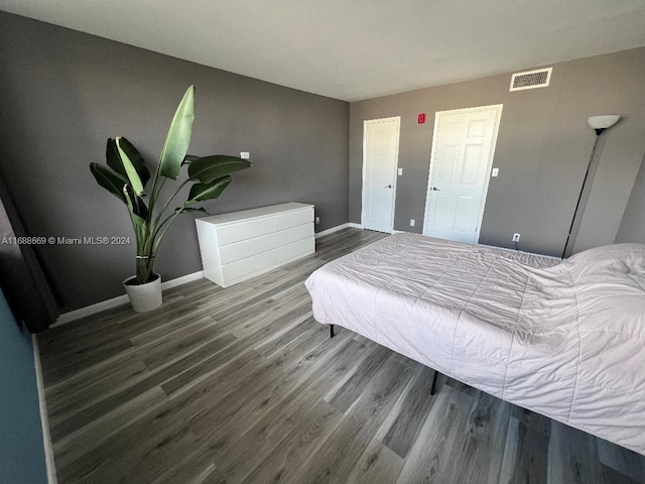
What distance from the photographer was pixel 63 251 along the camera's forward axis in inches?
86.0

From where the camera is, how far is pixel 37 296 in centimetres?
170

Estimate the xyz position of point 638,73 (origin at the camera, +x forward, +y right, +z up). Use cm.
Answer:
(257, 331, 177)

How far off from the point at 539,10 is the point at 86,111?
12.3 ft

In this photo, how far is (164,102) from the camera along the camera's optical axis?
8.35 ft

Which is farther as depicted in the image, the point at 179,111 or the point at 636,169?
the point at 636,169

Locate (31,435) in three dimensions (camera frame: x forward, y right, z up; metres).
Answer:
(1.08, -1.28, -0.85)

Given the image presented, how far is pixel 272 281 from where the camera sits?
303cm

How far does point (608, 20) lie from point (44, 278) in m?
4.98

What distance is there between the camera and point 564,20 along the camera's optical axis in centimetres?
198

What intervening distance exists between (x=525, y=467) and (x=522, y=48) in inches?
137

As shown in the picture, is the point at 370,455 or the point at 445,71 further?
the point at 445,71

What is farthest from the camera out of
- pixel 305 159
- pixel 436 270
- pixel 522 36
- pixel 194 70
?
pixel 305 159

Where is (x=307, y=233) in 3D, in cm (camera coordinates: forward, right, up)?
(375, -22, 13)

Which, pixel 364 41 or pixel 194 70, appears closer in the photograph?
pixel 364 41

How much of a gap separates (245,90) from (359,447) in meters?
3.75

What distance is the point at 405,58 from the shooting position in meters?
2.71

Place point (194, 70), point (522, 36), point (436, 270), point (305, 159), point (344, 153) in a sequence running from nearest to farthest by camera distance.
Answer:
point (436, 270)
point (522, 36)
point (194, 70)
point (305, 159)
point (344, 153)

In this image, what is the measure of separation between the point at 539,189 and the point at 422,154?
168 centimetres

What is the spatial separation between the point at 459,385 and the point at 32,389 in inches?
99.7

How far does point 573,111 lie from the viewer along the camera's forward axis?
115 inches

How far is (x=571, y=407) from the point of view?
1.09 meters

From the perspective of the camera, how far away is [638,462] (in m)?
1.17
